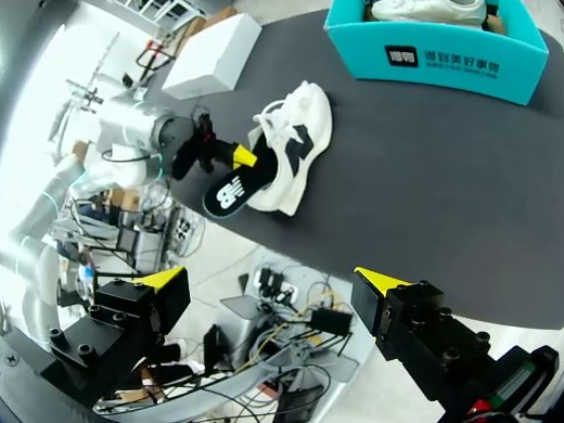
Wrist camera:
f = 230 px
### Which is nearer to the camera, would you say: the spot at (321, 2) or the spot at (229, 192)?
A) the spot at (229, 192)
B) the spot at (321, 2)
A)

### Distance between the spot at (319, 72) and the spot at (368, 226) please
A) 376 millimetres
B) 742 millimetres
A)

### Tell me how far into the scene the spot at (228, 131) sits, measured from the camera.
A) 1905 millimetres
B) 618 millimetres
C) 1085 millimetres
B)

### Who is nearer to the camera, the spot at (319, 72) or the spot at (292, 14)?
A) the spot at (319, 72)
B) the spot at (292, 14)
A)

